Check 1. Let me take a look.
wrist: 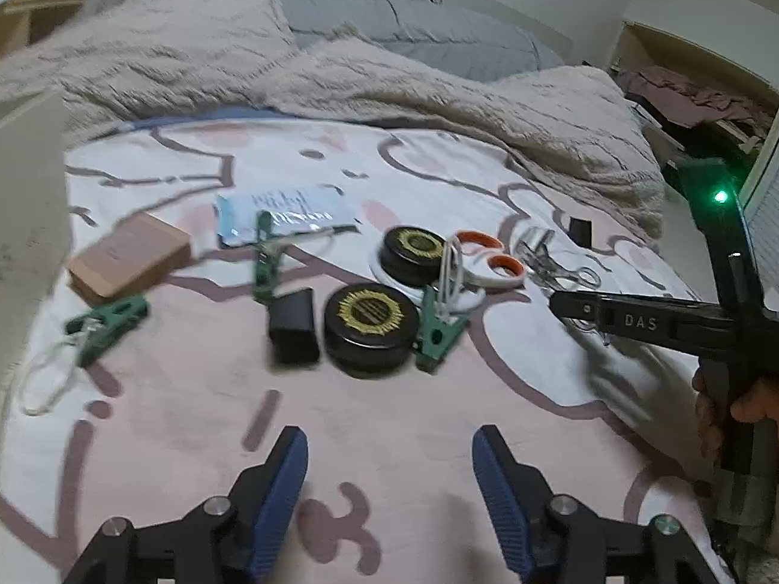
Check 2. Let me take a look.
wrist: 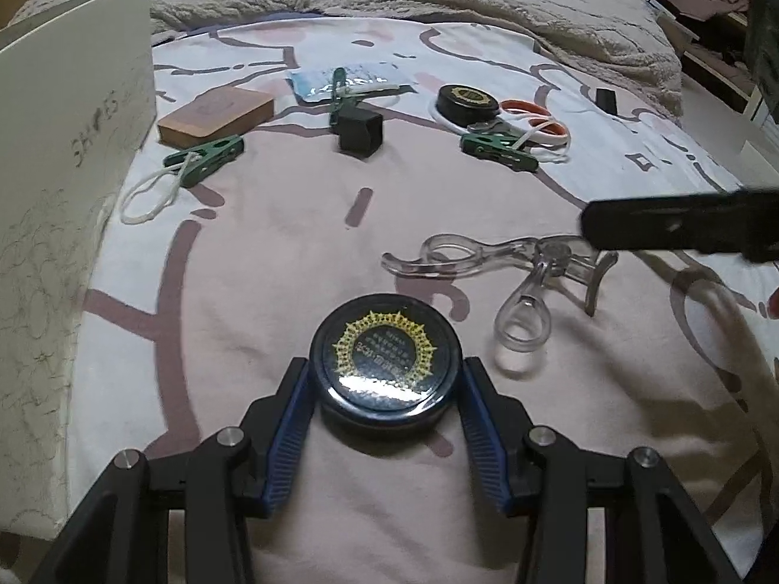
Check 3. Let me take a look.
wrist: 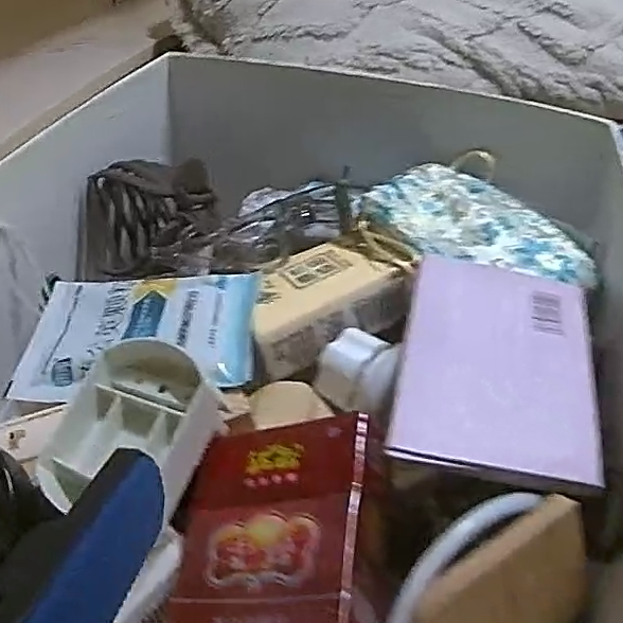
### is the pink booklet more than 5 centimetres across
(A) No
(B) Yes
(B) Yes

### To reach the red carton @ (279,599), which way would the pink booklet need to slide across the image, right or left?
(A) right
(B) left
(B) left

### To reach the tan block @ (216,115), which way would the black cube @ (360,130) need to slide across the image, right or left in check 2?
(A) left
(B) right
(A) left

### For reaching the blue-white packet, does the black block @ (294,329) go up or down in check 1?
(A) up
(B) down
(A) up

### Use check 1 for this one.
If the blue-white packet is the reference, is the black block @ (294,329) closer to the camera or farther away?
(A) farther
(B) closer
(B) closer

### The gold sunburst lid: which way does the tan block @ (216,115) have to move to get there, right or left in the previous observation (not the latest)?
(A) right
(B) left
(A) right

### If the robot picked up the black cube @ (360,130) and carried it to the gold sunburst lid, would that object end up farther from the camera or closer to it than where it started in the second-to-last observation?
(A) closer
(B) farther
(A) closer

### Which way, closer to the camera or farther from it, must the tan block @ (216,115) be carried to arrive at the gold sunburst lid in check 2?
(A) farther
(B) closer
(B) closer

